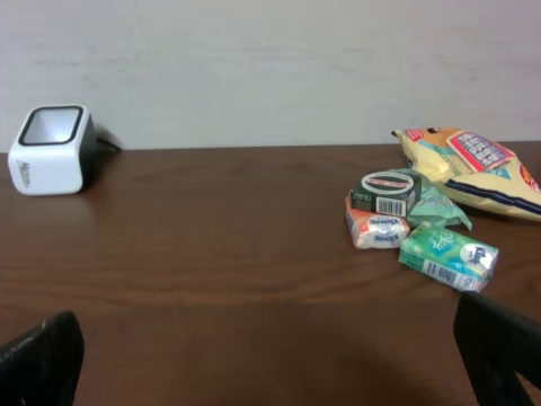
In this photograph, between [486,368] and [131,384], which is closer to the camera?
[486,368]

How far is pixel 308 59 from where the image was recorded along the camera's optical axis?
559 mm

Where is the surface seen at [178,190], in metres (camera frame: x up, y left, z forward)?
(0.018, 0.125, 0.494)

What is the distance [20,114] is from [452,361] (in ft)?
2.167

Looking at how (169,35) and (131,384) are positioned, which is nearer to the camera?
(131,384)

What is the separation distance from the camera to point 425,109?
619 mm

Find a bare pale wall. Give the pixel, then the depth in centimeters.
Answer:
[238, 56], 54.8 centimeters

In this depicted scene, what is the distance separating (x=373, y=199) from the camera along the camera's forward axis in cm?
39.6

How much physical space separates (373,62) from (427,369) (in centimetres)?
45.6

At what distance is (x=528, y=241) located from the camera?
1.329 ft

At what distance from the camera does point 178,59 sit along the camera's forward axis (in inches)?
21.35

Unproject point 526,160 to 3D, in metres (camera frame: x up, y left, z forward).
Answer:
(0.067, -0.407, 0.590)

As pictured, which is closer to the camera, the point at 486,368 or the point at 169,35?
the point at 486,368

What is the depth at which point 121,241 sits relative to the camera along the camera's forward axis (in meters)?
0.394

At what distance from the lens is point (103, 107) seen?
1.868ft

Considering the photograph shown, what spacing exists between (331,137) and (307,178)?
13.6 cm

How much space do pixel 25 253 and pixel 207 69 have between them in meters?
0.353

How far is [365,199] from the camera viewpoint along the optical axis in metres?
0.401
